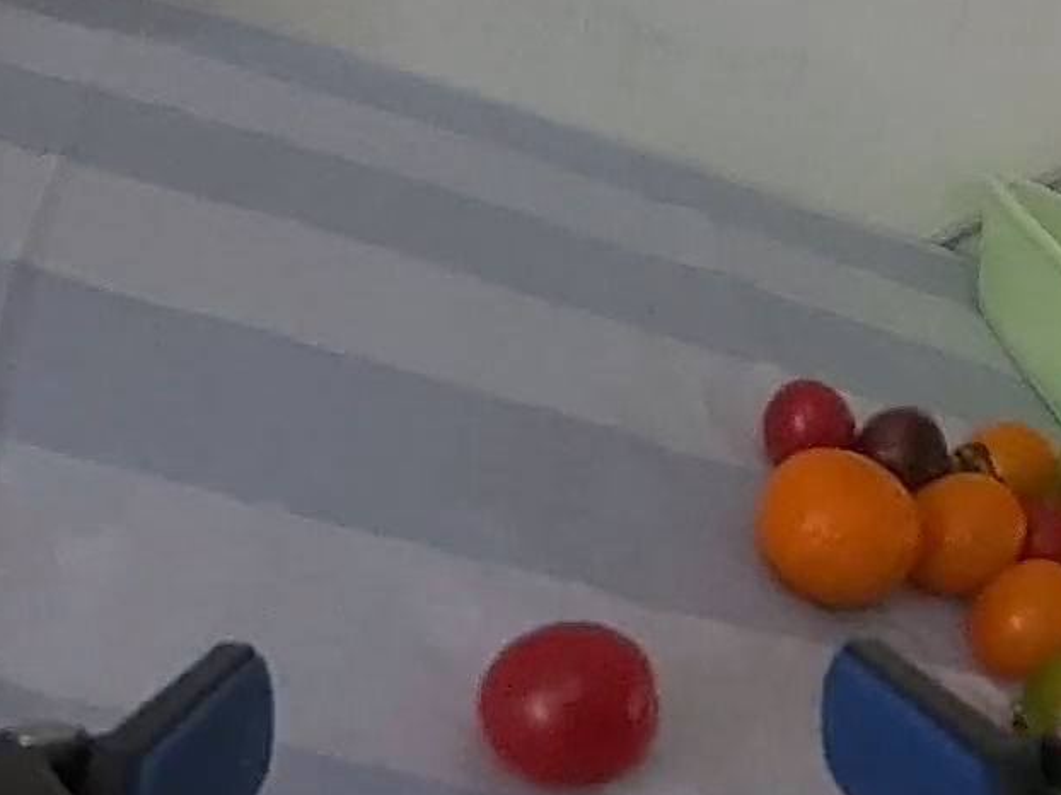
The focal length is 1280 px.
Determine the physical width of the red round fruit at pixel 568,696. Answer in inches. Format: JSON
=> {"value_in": 1.2}
